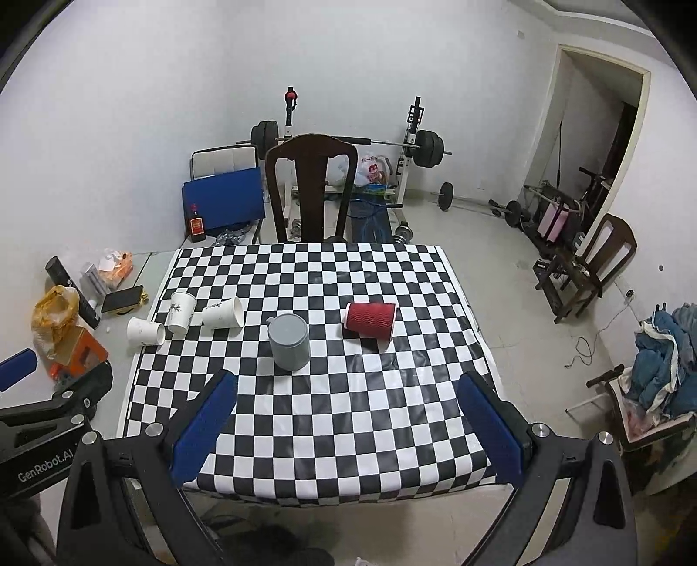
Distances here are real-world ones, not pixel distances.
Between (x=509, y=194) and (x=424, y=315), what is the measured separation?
115.63 inches

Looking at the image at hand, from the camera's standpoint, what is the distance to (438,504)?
34.96 inches

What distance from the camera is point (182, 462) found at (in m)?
0.062

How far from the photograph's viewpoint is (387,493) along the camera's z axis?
409 millimetres

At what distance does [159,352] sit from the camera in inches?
21.19

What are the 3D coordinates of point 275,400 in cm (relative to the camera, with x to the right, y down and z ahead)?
(-14.4, 21.5, 50.9)

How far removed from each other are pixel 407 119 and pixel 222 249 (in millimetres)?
1896

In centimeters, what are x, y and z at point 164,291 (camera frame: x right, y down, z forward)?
(-54.0, -1.2, 66.6)

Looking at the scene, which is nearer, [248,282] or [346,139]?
[248,282]

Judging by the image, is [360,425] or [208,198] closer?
[360,425]

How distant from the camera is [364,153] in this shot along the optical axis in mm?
2258

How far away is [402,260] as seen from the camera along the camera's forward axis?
0.827m

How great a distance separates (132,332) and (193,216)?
983 mm

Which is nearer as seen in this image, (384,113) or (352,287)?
(352,287)

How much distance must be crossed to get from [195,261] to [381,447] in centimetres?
74.0

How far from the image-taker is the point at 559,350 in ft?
4.930

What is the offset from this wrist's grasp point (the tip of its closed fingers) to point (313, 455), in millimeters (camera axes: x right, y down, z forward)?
(-63, 266, 312)

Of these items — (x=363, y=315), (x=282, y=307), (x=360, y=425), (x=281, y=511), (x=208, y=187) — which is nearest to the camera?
(x=360, y=425)

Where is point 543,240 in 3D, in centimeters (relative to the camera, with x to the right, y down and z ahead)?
(216.0, -60.3, 232.9)

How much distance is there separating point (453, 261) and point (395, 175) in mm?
1005

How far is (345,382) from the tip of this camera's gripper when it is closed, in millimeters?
447

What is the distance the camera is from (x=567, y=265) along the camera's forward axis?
1516 mm

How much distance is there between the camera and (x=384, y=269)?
0.789 metres

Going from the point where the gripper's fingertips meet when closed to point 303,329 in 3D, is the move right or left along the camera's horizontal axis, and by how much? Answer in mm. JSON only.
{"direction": "left", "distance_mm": 84}

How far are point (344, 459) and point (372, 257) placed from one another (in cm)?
58.0

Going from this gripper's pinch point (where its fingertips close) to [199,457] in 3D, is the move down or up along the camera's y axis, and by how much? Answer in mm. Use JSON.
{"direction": "down", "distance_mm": 21}

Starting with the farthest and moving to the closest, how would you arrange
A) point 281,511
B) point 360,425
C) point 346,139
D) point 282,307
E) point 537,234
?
point 537,234
point 346,139
point 281,511
point 282,307
point 360,425
